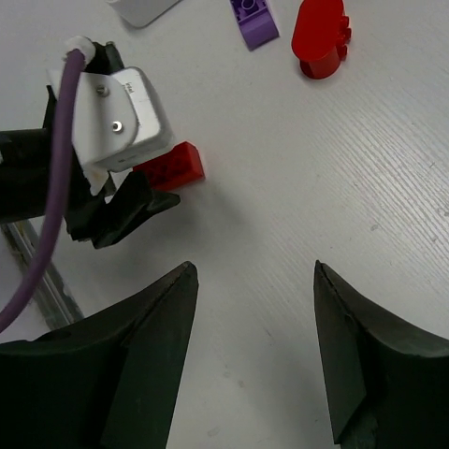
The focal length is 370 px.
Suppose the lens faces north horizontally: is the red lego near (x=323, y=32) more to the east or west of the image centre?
east

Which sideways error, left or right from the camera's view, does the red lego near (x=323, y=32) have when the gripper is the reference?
right

